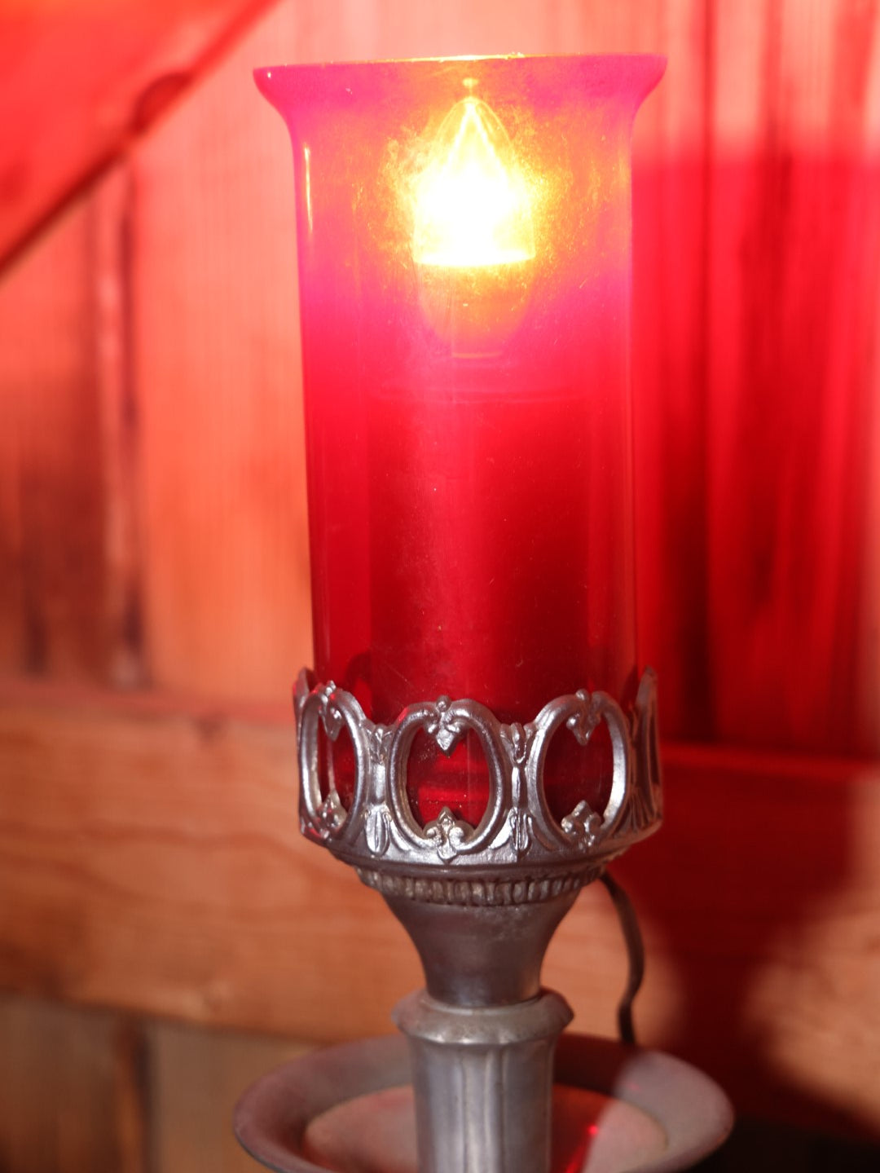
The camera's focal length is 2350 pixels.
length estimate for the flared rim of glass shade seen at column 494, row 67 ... 0.106 meters.
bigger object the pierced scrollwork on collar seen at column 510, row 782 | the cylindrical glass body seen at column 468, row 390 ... The cylindrical glass body.
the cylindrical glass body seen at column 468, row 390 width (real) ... 0.083 meters.
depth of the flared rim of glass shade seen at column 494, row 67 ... 0.598 meters.
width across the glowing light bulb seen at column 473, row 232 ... 0.031 meters.
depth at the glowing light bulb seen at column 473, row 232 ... 0.608 meters.
